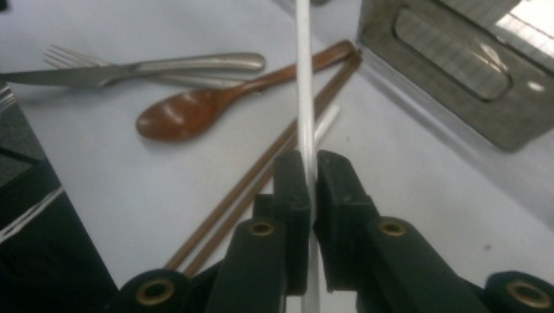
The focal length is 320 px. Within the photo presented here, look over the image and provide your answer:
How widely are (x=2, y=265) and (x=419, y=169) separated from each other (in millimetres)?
349

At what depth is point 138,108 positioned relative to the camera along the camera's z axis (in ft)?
0.885

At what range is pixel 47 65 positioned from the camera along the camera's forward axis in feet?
0.971

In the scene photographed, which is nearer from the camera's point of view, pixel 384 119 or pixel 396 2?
pixel 396 2

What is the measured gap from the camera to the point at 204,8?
0.302m

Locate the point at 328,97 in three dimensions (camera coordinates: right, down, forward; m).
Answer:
(0.041, -0.046, 0.251)

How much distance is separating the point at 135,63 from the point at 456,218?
274mm

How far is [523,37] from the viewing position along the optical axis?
0.819ft

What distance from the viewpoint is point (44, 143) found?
26.8cm

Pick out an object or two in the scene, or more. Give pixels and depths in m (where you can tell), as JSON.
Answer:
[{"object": "white chopstick", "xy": [306, 88]}, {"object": "fork", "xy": [74, 59], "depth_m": 0.283}]

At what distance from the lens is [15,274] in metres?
0.271

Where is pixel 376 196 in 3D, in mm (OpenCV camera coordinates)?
(69, 27, 221)

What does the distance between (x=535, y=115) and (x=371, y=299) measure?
0.179m

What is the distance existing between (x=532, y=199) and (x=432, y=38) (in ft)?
0.410

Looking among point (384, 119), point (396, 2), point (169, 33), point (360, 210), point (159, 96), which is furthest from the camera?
point (169, 33)

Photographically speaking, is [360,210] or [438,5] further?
[438,5]

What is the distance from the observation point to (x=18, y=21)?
1.051 feet

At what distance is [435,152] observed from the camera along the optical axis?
0.746 ft
